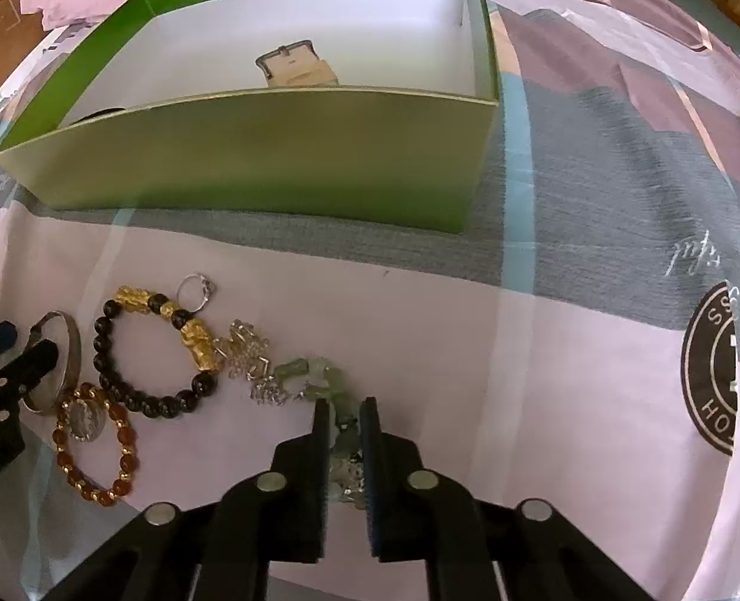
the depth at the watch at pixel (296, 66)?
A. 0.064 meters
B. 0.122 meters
B. 0.122 meters
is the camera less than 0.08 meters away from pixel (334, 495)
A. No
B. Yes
A. No
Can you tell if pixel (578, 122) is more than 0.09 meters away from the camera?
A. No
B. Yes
B. Yes
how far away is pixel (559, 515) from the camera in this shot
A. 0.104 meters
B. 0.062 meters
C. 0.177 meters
B. 0.062 meters
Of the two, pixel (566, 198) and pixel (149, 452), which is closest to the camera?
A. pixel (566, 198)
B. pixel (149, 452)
B. pixel (149, 452)
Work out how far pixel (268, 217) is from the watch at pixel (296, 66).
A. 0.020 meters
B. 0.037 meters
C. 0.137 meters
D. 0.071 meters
D. 0.071 meters
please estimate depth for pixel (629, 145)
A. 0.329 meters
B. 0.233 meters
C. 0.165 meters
C. 0.165 meters
